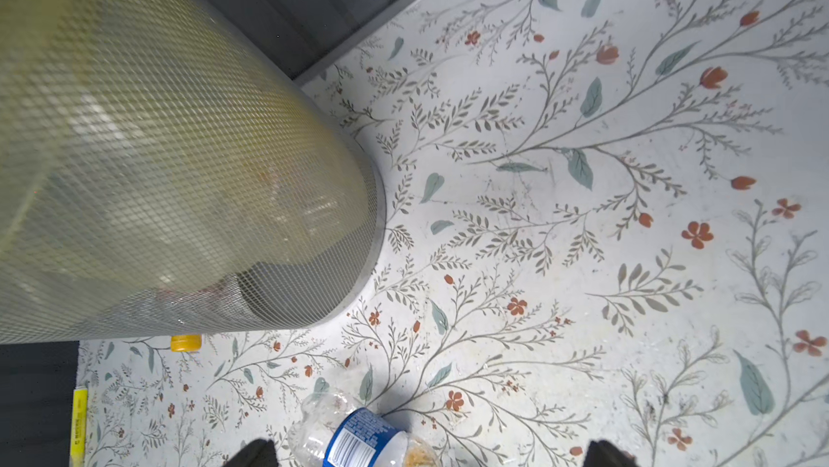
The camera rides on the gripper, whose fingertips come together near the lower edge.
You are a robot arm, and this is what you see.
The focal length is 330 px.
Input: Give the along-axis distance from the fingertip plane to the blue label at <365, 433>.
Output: 11.2cm forward.
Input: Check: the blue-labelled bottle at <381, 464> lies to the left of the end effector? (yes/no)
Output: Yes
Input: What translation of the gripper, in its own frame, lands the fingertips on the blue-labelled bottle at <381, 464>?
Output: 3.9cm left / 13.4cm down / 9.2cm forward.
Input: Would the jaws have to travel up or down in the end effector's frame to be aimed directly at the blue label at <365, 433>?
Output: Down.
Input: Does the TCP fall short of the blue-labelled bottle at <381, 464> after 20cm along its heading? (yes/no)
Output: No
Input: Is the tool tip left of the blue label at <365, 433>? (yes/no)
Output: No
